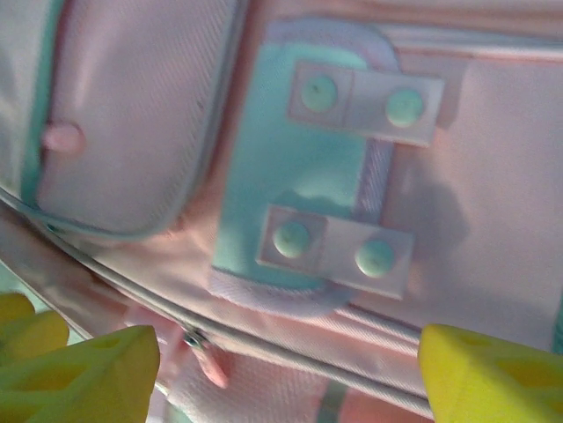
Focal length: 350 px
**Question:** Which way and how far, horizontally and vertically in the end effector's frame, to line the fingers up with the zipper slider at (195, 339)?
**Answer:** It's 1.8 in to the left and 2.3 in down.

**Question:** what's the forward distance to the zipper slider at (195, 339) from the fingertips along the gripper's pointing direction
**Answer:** About 2.2 in along the axis.

